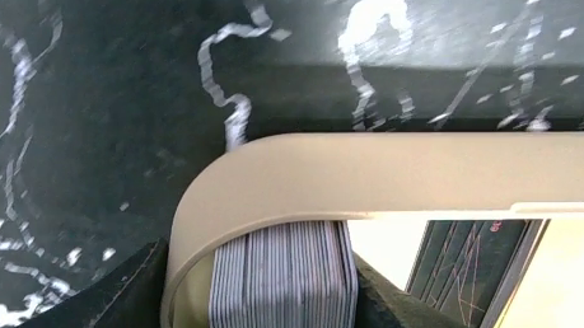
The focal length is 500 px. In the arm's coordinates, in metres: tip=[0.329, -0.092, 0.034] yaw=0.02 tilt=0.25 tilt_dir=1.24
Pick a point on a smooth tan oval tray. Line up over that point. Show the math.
Smooth tan oval tray: pixel (292, 177)
Spot straight below the gripper: (253, 253)
Error right in the image: about 0.009 m
Error up in the image: about 0.036 m
Image right, in the arm's axes = (cos(yaw), sin(yaw)) = (cos(0.02), sin(0.02)) = (1.000, 0.020)
Image up, in the arm's axes = (-sin(yaw), cos(yaw)) = (-0.020, 1.000)
Move = error right * image right + error up * image up = 0.009 * (1.000, 0.020) + 0.036 * (-0.020, 1.000) = (0.008, 0.036) m
New position = tip + move = (0.329, -0.092) + (0.008, 0.036) = (0.337, -0.056) m
Length of the move = sqrt(0.008^2 + 0.036^2) = 0.037 m
Lined up already (within 0.02 m)? 0.037 >= 0.02, so no
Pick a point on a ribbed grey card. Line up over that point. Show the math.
Ribbed grey card: pixel (284, 279)
Spot straight below the gripper: (253, 253)
Error right in the image: about 0.005 m
Error up in the image: about 0.023 m (measured parallel to the ground, though from here the point appears below the landing spot)
Image right, in the arm's axes = (cos(yaw), sin(yaw)) = (cos(0.02), sin(0.02)) = (1.000, 0.020)
Image up, in the arm's axes = (-sin(yaw), cos(yaw)) = (-0.020, 1.000)
Move = error right * image right + error up * image up = 0.005 * (1.000, 0.020) + 0.023 * (-0.020, 1.000) = (0.005, 0.023) m
New position = tip + move = (0.329, -0.092) + (0.005, 0.023) = (0.334, -0.069) m
Length of the move = sqrt(0.005^2 + 0.023^2) = 0.024 m
Lined up already (within 0.02 m)? 0.024 >= 0.02, so no
